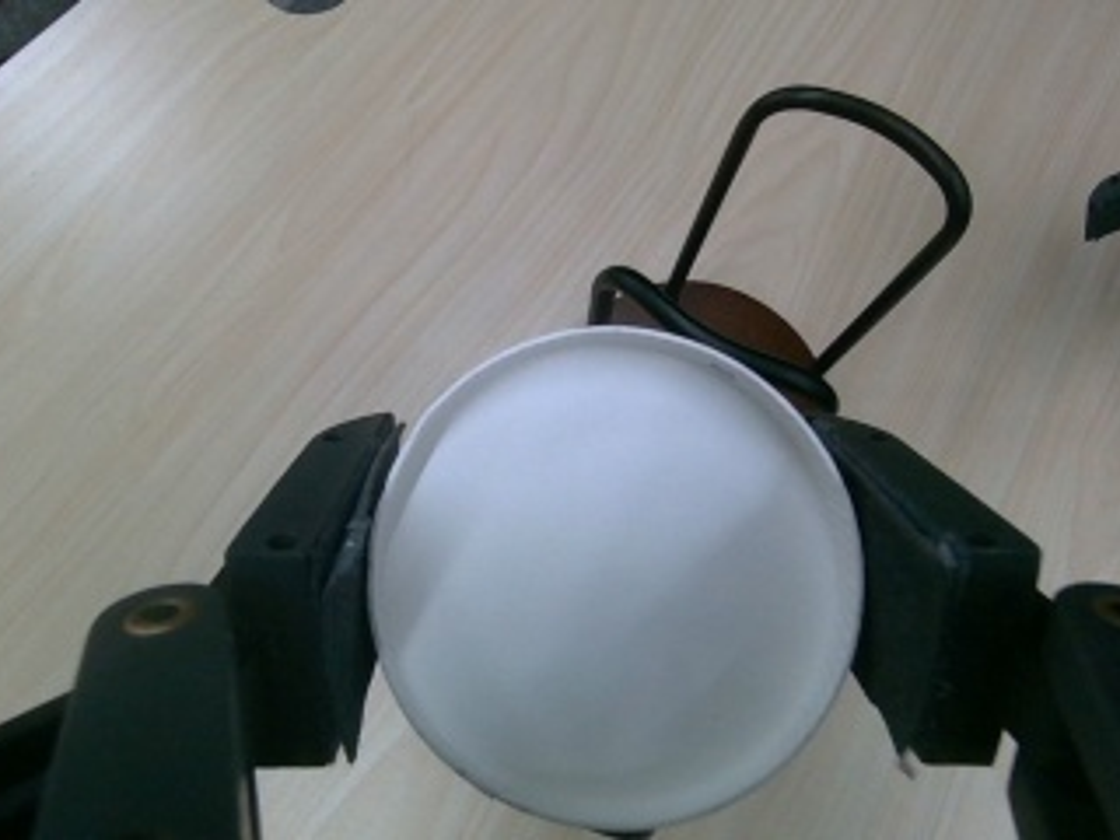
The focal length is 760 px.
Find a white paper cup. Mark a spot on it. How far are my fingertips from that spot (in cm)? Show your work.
Where the fingertips would meet: pixel (590, 470), depth ≈ 11.4 cm
White paper cup: pixel (614, 551), depth ≈ 8.1 cm
Ahead = object depth - fingertip depth = 8.1 - 11.4 = -3.3 cm
Right of the fingertips ≈ 0.0 cm
Down from the fingertips ≈ 0.7 cm
Total distance = sqrt(ahead^2 + right^2 + down^2) = sqrt((-3.3)^2 + 0.0^2 + 0.7^2) = 3.4 cm
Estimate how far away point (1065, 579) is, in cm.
29.1
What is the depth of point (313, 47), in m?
0.37
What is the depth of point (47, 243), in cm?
33.0
